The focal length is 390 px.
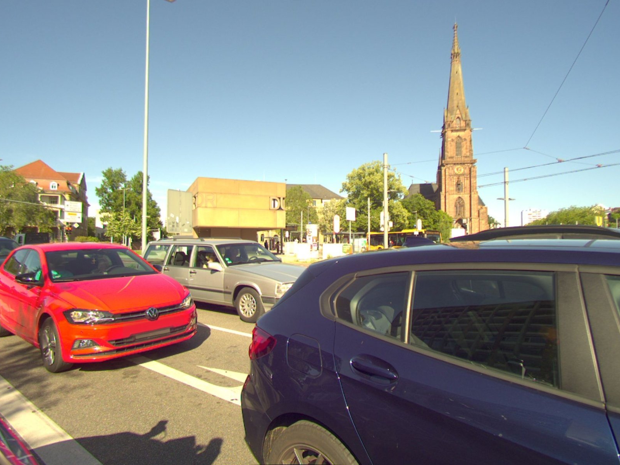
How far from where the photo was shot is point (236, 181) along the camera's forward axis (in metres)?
38.7

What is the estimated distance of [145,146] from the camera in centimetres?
1608

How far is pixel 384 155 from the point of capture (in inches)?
1010

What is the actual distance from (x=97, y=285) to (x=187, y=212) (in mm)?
10892

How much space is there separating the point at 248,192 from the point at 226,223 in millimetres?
3754

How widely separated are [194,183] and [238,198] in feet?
16.0

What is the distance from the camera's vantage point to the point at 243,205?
1535 inches

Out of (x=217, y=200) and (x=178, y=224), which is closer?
(x=178, y=224)

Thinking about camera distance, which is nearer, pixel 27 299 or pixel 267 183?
pixel 27 299

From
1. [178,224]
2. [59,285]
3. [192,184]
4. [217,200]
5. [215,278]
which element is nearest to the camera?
[59,285]

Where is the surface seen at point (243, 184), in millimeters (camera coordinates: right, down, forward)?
(-6778, -4761, 39040)

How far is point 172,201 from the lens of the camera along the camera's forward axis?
14.5m

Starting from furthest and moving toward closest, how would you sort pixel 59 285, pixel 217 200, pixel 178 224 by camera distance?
pixel 217 200, pixel 178 224, pixel 59 285

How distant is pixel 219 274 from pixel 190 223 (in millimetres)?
8758

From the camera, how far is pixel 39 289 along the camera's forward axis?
14.8ft

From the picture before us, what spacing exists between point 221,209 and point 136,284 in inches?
1339

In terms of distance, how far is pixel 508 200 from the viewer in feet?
99.7

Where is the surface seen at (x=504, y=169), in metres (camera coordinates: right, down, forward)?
(15.13, -4.74, 30.54)

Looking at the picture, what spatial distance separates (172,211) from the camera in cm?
1449

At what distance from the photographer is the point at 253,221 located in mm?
39346

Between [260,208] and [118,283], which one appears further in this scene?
[260,208]

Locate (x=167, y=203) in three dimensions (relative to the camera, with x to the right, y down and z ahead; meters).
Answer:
(-5.35, -1.05, 14.31)

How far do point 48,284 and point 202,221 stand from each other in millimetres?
33650
